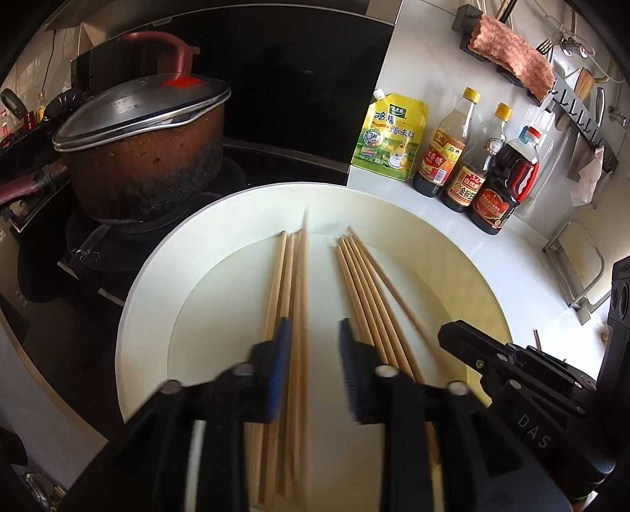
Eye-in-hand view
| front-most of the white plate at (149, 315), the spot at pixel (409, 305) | white plate at (149, 315) |
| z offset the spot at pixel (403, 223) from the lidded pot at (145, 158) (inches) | 3.9 |
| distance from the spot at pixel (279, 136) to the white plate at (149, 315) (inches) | 15.4 |
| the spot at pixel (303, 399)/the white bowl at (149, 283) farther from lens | spot at pixel (303, 399) |
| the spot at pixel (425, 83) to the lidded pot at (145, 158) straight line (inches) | 18.9 |
